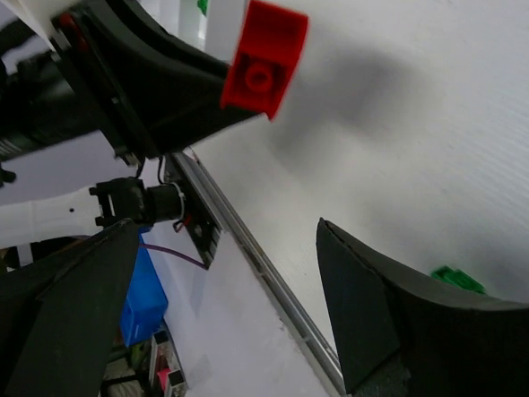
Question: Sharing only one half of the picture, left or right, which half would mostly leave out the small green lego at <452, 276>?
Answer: Left

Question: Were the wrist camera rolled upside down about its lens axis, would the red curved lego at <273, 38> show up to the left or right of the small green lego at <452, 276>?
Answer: Right

